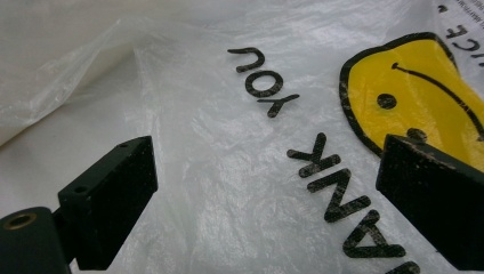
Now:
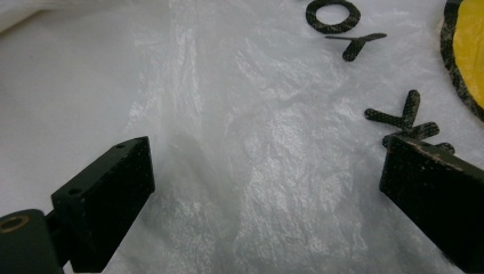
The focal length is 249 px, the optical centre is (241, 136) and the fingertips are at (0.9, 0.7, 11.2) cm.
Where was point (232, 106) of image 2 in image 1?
[188, 157]
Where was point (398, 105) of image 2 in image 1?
[310, 145]
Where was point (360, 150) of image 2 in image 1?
[283, 180]
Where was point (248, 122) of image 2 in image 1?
[201, 168]
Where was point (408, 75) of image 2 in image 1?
[317, 122]
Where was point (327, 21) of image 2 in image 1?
[260, 88]
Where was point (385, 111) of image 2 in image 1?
[301, 150]
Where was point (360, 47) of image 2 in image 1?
[279, 106]
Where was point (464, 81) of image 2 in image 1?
[358, 122]
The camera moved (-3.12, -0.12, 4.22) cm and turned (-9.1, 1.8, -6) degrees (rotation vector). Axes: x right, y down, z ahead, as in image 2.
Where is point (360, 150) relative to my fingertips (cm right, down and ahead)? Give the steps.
Same point in image 1: (283, 180)
Lens distortion: small
Without the rotation = (283, 180) rotated by (9.1, -1.8, 6) degrees = (272, 144)
Parallax in x = 272 - 360 = -88 px
Pixels from centre = 272 - 241 = 31 px
Depth = (focal length * move right - pixels from centre * move ahead) / parallax = (249 * (-3.12) - 31 * 4.22) / (-88) = (-776.88 - 130.82) / (-88) = -907.7 / (-88) = 10.3 cm
Right of the camera = (x - centre x) * depth / focal length = (360 - 241) * 10.3 / 249 = 4.9 cm
Down from the camera = (y - centre y) * depth / focal length = (150 - 136) * 10.3 / 249 = 0.6 cm
From the fingertips = (right, down, depth) - fingertips = (4.9, 0.6, 10.3) - (0.9, 0.7, 11.2) = (4.0, -0.1, -0.9) cm
If I closed now, would that point be between the fingertips? maybe
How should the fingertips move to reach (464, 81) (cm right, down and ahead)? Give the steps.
Same point in image 1: (358, 122)
Lens distortion: small
Without the rotation = (358, 122) rotated by (9.1, -1.8, 6) degrees = (353, 94)
Parallax in x = 353 - 464 = -111 px
Pixels from centre = 353 - 241 = 112 px
Depth = (focal length * move right - pixels from centre * move ahead) / parallax = (249 * (-3.12) - 112 * 4.22) / (-111) = (-776.88 - 472.64) / (-111) = -1249.52 / (-111) = 11.3 cm
Right of the camera = (x - centre x) * depth / focal length = (464 - 241) * 11.3 / 249 = 10.1 cm
Down from the camera = (y - centre y) * depth / focal length = (81 - 136) * 11.3 / 249 = -2.5 cm
From the fingertips = (right, down, depth) - fingertips = (10.1, -2.5, 11.3) - (0.9, 0.7, 11.2) = (9.2, -3.2, 0.1) cm
If I closed now, would that point be between the fingertips? no
